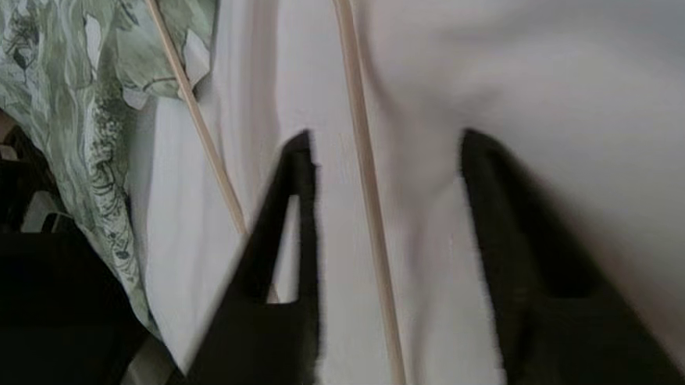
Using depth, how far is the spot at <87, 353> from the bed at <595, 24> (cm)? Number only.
49.2

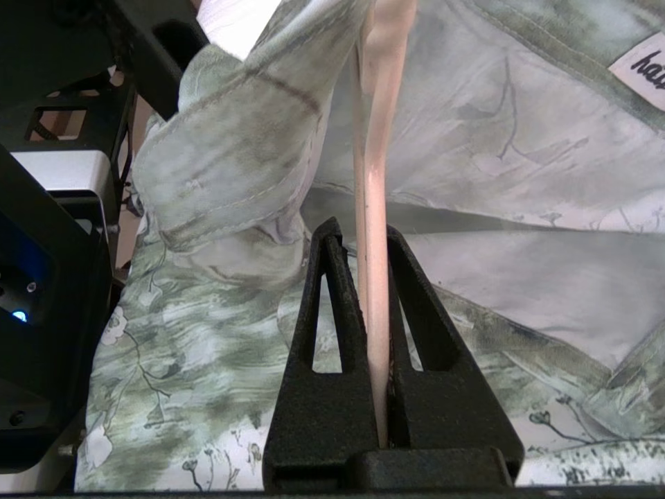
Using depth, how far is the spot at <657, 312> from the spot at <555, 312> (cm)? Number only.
4.7

